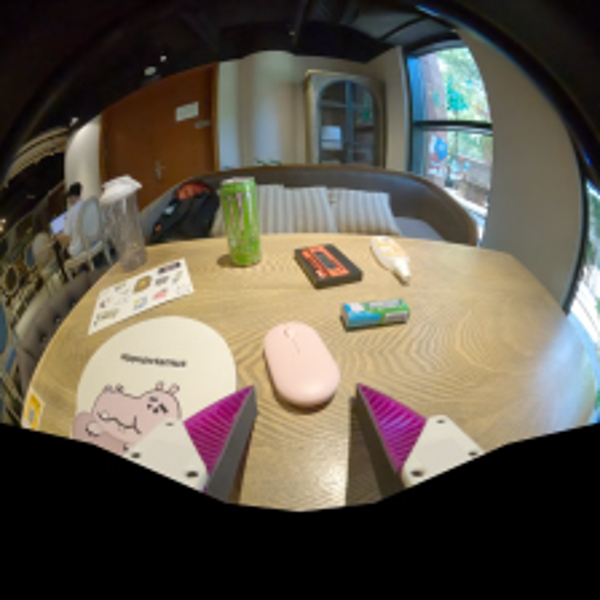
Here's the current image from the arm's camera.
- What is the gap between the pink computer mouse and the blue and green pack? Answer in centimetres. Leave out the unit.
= 4
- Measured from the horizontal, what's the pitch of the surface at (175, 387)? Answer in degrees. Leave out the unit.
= 0
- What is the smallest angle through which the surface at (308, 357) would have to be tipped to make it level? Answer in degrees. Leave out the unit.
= 4
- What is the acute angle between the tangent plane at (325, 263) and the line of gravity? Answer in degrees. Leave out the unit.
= 89
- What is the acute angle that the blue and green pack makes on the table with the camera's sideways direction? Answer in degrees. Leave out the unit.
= 3
